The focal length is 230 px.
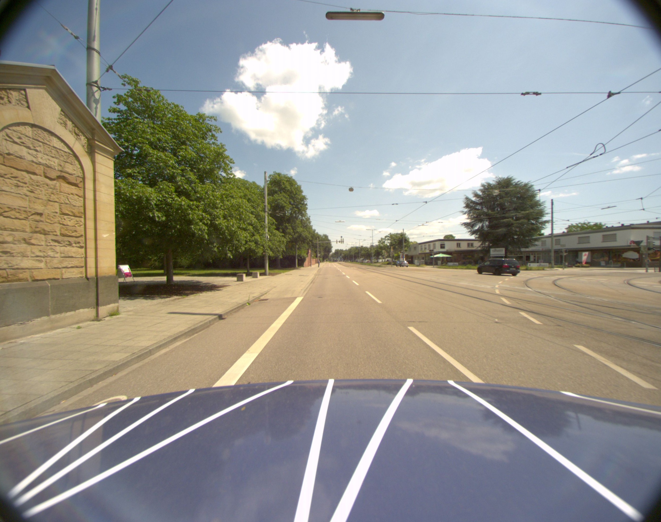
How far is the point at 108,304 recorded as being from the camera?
19.7 feet

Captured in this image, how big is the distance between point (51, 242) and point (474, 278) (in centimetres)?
2273

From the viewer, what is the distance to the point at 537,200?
146 ft

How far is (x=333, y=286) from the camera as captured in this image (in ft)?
47.5

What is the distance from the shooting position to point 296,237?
107ft

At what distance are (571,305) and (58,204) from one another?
1473 cm

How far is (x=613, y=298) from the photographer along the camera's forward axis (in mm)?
9494

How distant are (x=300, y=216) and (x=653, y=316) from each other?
35456mm

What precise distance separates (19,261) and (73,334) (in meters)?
1.72

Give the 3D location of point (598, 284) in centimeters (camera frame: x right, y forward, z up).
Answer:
(1610, 1402, -128)

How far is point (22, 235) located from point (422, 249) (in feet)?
249

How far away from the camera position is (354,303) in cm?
864

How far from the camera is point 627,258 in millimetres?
40779

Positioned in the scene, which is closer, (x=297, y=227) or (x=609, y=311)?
(x=609, y=311)

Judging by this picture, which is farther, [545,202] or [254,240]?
[545,202]

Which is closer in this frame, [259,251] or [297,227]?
[259,251]

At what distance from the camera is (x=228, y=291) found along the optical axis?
11782 millimetres

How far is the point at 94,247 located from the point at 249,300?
5232 millimetres

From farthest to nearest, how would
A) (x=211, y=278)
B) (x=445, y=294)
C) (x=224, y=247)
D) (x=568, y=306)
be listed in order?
(x=211, y=278)
(x=224, y=247)
(x=445, y=294)
(x=568, y=306)

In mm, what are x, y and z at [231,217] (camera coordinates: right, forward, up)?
(-4956, 11490, 2264)

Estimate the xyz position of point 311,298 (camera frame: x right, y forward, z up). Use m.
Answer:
(-0.92, 10.41, -1.55)

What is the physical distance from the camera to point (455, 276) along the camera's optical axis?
21099 millimetres

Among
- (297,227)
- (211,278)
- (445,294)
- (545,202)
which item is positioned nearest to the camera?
(445,294)
